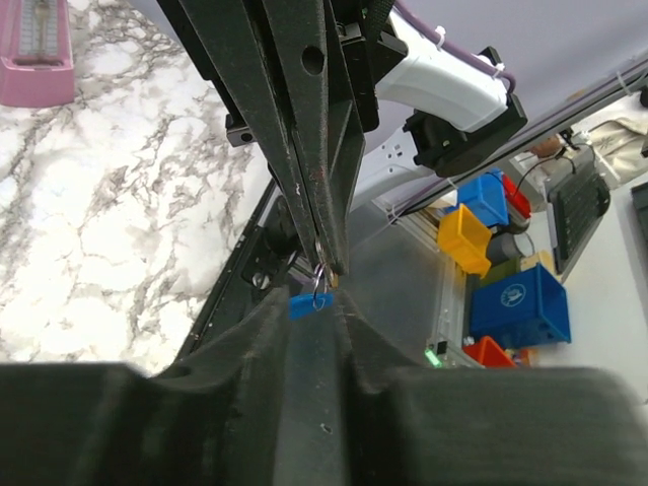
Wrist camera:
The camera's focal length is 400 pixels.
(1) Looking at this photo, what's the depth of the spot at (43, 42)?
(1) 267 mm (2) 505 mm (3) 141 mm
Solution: (2)
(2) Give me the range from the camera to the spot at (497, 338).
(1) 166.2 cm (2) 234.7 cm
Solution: (2)
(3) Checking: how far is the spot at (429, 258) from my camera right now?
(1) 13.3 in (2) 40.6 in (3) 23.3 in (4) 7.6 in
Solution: (2)
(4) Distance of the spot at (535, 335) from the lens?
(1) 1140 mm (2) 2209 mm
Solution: (2)
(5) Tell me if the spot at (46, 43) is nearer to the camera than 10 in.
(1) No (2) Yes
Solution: (1)
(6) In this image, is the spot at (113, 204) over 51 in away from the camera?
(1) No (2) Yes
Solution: (1)
